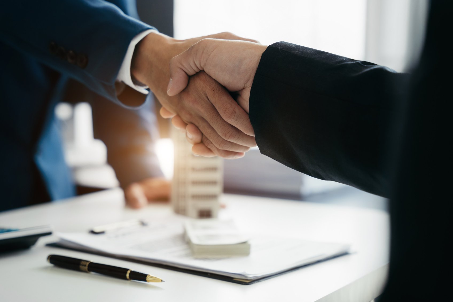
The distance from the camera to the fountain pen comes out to 0.608 meters.
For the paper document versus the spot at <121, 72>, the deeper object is the spot at <121, 72>.
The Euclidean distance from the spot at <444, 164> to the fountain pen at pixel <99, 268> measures 0.360 meters.
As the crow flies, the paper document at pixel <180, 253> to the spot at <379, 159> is 0.251 meters.
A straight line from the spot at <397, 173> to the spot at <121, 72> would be 0.483 meters long.
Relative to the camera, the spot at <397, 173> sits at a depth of 0.410 meters.
